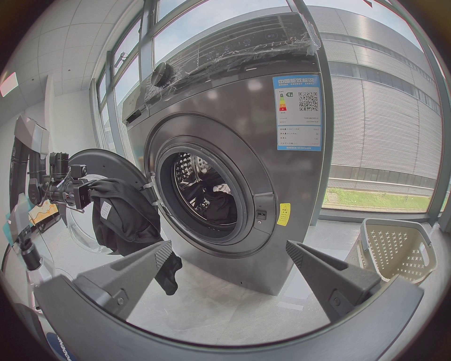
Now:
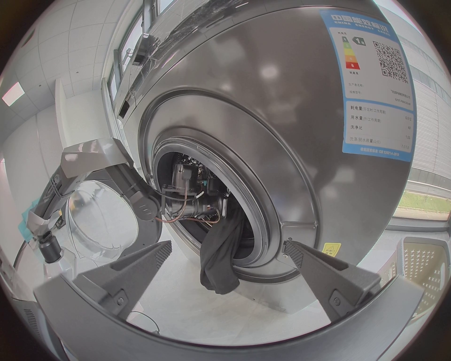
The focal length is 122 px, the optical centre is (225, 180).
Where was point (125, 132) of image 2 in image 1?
[129, 133]
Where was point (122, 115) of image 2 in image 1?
[129, 120]
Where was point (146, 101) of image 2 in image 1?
[161, 114]
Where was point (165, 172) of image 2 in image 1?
[166, 169]
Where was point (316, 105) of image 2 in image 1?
[263, 127]
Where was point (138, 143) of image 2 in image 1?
[145, 145]
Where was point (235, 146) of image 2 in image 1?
[224, 148]
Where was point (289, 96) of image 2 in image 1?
[251, 123]
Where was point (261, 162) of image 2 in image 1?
[238, 157]
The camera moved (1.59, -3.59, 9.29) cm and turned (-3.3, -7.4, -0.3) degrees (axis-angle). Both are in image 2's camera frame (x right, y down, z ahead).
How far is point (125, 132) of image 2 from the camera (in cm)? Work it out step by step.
Same point in image 1: (129, 133)
Lens distortion: too large to triangulate
Depth by eye ≈ 30.8 cm
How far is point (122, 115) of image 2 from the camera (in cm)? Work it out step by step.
Same point in image 1: (129, 120)
Lens distortion: too large to triangulate
Depth by eye ≈ 26.5 cm
